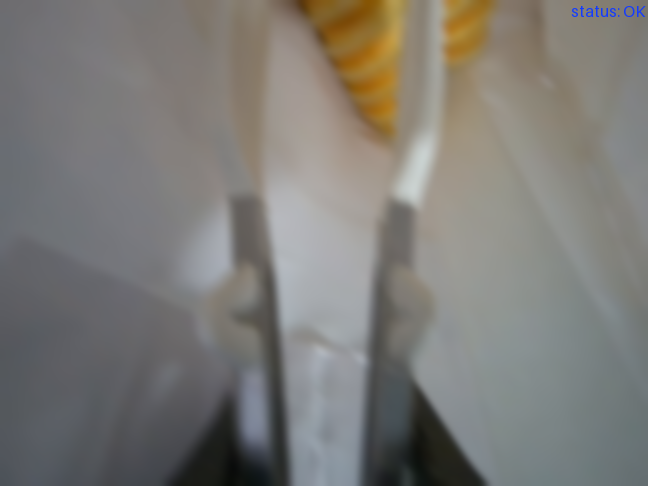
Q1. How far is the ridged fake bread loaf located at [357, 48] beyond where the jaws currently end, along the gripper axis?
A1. 0.146 m.

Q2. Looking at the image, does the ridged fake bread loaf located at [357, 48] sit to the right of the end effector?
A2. Yes.

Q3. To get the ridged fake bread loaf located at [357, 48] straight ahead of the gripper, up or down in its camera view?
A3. Up.

